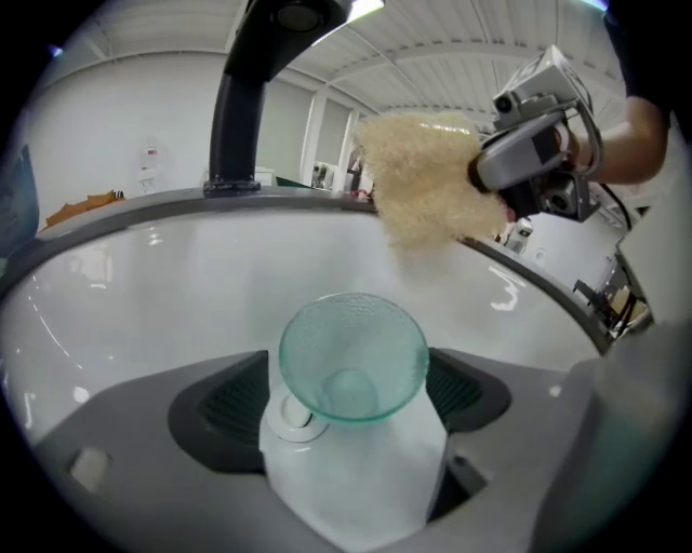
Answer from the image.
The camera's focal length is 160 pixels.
Quick one: depth of point <341, 174>? [m]
3.635 meters.
How far does point <391, 180> lie from the point of view of this shot? [m]
0.075 meters.
Would you say point <421, 167> is behind point <245, 213>, depth-wise, from the camera's view? Write 1 for yes and 0 for no.
0
Nearer to camera: point <322, 203>, or point <388, 146>?
Point <388, 146>.
What's the distance to point <454, 162> from the camera position? [m]
0.072 meters.
